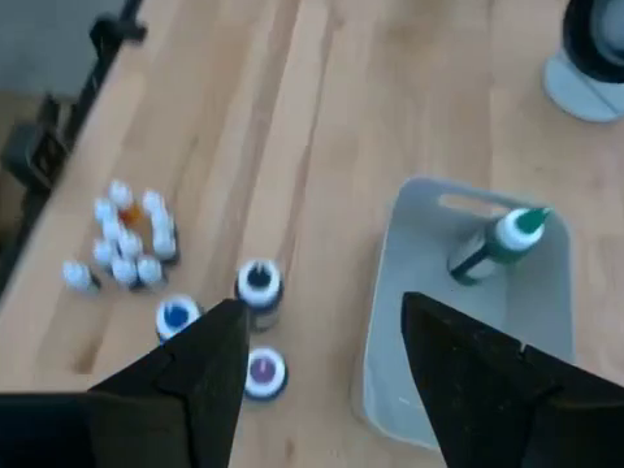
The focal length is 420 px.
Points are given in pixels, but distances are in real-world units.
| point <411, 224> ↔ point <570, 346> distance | 15 centimetres |
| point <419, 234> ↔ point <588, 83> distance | 29 centimetres |
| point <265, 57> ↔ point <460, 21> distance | 25 centimetres |
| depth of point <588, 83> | 50 centimetres |
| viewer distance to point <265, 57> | 47 centimetres |
